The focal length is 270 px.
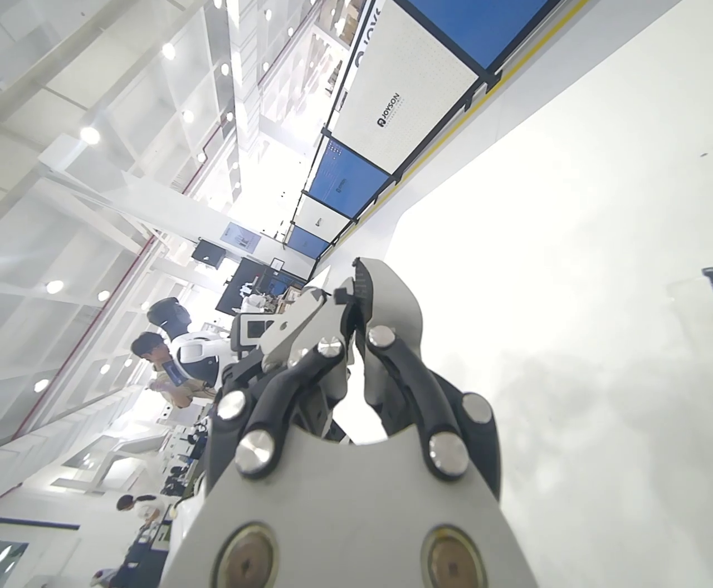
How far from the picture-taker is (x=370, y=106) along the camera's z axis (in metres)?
2.334

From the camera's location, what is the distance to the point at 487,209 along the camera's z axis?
0.402m

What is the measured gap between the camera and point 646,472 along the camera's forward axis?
0.502 ft

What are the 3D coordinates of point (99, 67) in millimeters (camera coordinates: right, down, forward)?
(-3275, -2651, 3048)

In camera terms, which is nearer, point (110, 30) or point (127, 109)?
point (110, 30)

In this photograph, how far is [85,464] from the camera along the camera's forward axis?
13.563ft

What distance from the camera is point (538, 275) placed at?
0.275 m

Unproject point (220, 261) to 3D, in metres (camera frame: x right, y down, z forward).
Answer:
(-2.582, -0.357, 4.606)

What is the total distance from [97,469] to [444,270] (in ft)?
21.156

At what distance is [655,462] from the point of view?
152mm

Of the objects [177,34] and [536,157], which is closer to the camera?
[536,157]

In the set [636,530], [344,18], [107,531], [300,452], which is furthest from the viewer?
[344,18]

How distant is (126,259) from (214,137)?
294.8 centimetres

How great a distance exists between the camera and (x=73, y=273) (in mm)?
3857

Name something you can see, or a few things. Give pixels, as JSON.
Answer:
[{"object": "zip tie", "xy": [346, 298]}]

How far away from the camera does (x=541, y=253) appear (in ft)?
0.931

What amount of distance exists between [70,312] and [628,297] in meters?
6.254

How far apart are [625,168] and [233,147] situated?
6.437m
